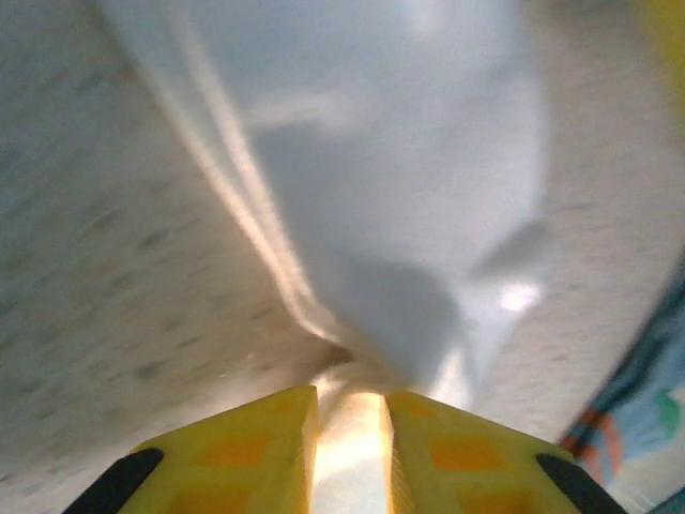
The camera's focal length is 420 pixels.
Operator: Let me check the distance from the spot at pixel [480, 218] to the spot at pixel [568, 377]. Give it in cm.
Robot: 12.7
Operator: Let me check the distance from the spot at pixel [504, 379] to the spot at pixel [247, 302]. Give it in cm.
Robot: 12.2
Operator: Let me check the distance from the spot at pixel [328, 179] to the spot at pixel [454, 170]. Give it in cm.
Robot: 4.0
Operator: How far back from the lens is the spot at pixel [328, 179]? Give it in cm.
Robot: 9.2
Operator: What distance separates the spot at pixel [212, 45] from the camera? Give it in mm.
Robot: 72
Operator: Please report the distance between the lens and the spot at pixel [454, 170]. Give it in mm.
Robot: 112
